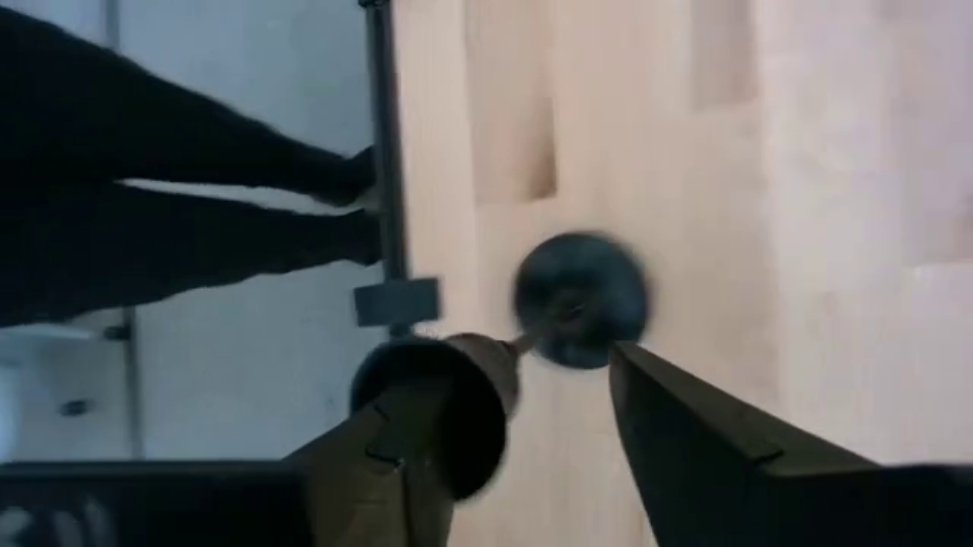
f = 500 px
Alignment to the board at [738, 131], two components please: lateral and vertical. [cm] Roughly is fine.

Approximately 10 cm right and 4 cm up.

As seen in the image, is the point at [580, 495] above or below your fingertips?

In the image, the point at [580, 495] is below the fingertips.

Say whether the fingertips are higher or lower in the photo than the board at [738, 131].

In the photo, the fingertips appear lower than the board at [738, 131].

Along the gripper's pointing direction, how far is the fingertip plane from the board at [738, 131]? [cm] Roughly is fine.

Something like 13 cm.

